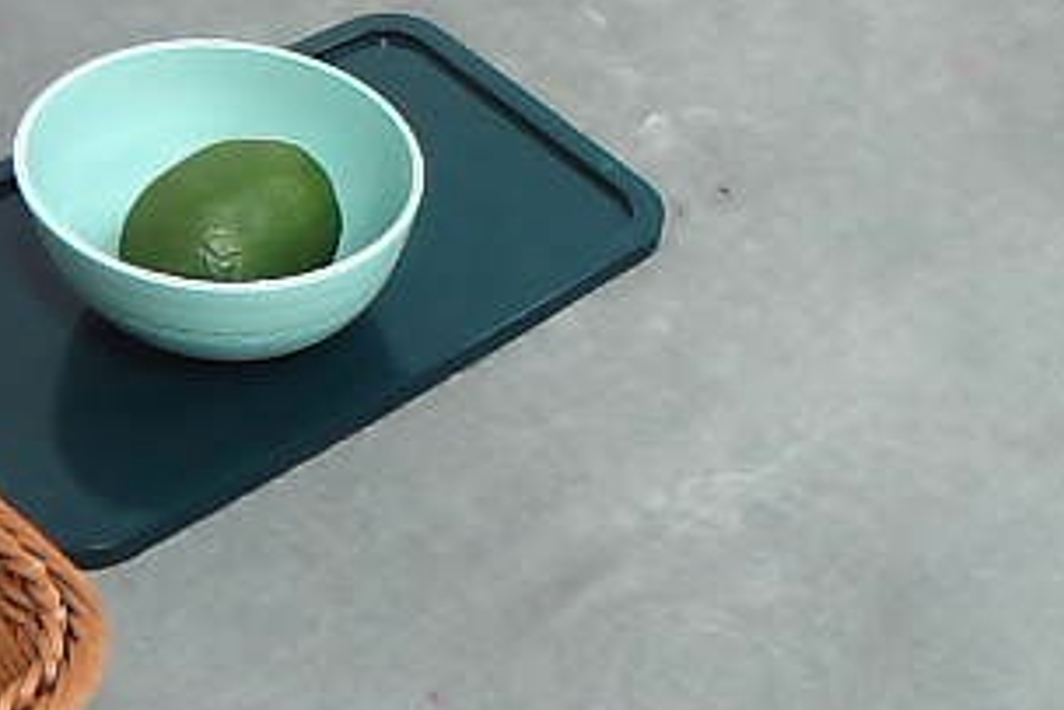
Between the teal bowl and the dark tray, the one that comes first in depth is the teal bowl.
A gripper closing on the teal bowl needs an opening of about 11.8 cm.
